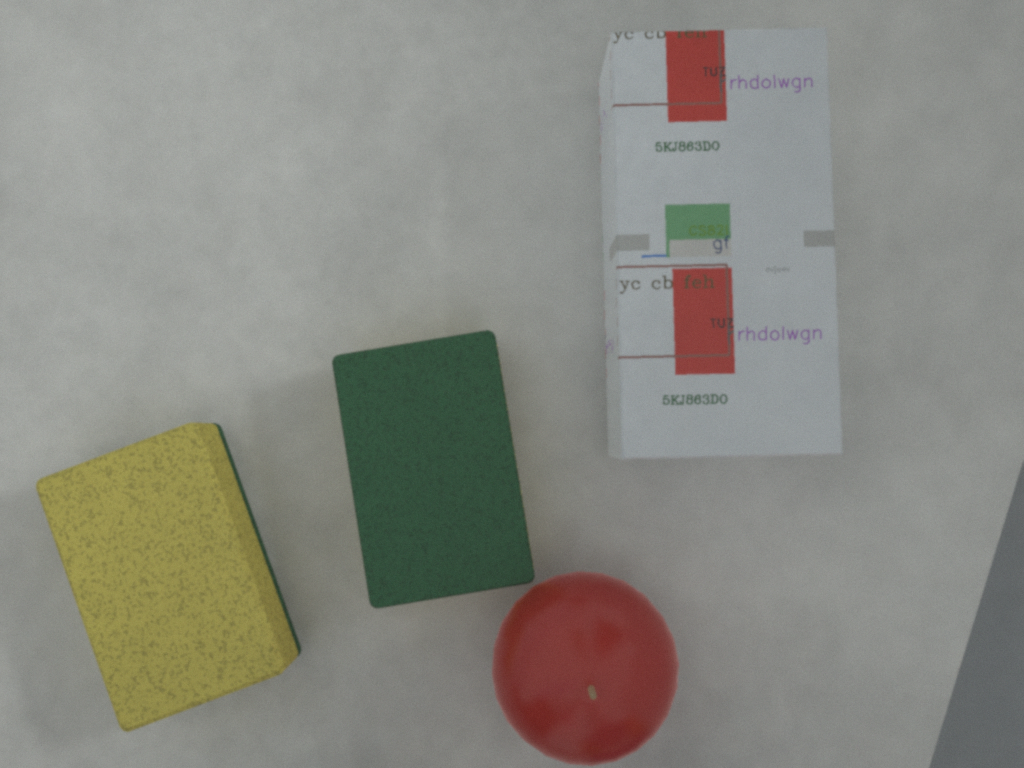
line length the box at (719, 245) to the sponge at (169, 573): 10.2 in
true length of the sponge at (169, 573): 4.3 in
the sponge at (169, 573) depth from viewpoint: 15.9 in
